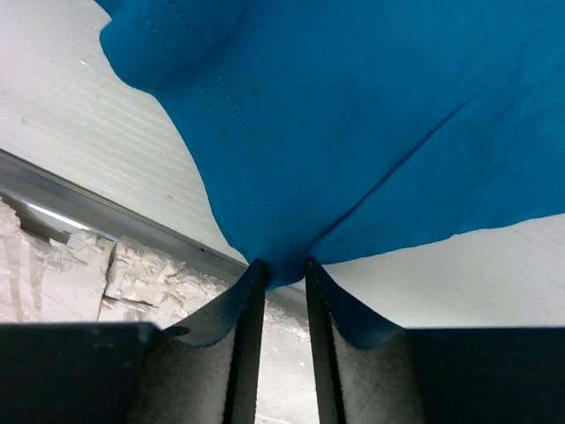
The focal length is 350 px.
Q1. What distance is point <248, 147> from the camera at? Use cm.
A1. about 11.9cm

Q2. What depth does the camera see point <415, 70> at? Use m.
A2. about 0.100m

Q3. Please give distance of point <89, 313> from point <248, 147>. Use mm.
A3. about 123mm

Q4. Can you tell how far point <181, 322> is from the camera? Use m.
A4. about 0.085m

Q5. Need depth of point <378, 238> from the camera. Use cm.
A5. about 13.4cm

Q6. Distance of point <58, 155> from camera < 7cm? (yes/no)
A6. no

